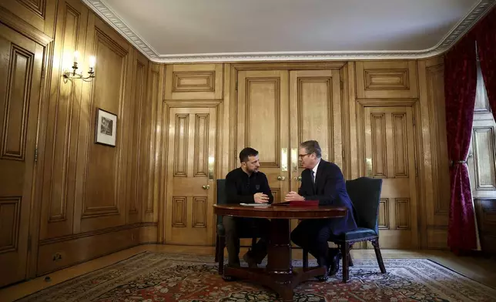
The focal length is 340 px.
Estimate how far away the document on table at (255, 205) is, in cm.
268.3
